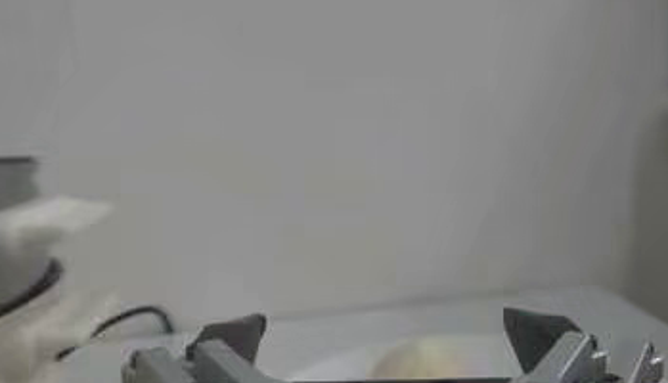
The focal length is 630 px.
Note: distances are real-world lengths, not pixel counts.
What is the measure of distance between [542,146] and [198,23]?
1.321 feet

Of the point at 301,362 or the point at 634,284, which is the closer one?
the point at 301,362

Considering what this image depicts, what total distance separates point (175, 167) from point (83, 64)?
5.09 inches

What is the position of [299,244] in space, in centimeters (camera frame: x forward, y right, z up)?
(68.7, -3.6, -5.7)

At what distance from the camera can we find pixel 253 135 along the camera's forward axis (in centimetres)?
65.5

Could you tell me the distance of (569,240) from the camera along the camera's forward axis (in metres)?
0.744

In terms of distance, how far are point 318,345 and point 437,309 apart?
0.157 meters

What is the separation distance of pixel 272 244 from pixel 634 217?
0.441 meters

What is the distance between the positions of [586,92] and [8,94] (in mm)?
611

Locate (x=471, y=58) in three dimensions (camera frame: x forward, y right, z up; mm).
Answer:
(689, 153, 147)

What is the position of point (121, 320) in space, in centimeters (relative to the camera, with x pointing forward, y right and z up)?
(67.3, -22.1, -13.5)

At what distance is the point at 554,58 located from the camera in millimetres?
707

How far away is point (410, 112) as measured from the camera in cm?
68.5

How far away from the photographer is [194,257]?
66.7cm

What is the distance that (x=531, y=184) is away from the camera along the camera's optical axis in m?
0.725

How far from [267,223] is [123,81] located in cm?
20.0

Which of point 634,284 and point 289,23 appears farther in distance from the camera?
point 634,284

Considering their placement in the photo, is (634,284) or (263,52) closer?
(263,52)

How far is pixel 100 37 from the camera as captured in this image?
2.008 ft

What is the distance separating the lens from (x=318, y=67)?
659 mm

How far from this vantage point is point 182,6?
24.45 inches
